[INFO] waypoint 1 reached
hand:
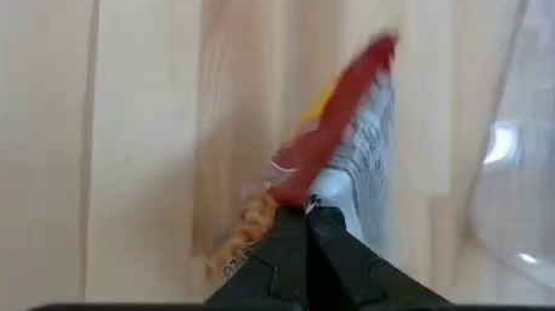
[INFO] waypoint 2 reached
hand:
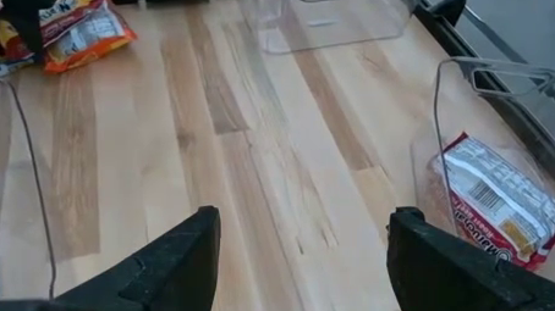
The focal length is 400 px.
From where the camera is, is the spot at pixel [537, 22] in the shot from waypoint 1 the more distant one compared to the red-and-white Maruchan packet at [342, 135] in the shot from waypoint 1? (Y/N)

Y

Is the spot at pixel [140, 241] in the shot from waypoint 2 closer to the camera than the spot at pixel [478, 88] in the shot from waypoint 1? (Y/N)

N

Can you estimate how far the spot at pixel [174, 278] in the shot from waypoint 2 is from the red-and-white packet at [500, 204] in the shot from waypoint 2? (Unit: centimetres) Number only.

36.1

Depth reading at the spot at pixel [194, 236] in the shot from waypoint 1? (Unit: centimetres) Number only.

16.9

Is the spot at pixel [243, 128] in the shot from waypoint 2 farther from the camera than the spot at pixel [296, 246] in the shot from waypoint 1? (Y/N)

Y

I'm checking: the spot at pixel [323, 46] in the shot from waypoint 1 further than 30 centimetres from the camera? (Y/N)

N

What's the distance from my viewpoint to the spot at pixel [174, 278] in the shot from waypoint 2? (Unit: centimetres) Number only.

6.9

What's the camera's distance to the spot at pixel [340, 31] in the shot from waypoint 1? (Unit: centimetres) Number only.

21.9

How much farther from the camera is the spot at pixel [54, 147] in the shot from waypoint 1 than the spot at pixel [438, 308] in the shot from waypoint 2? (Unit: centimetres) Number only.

6.6

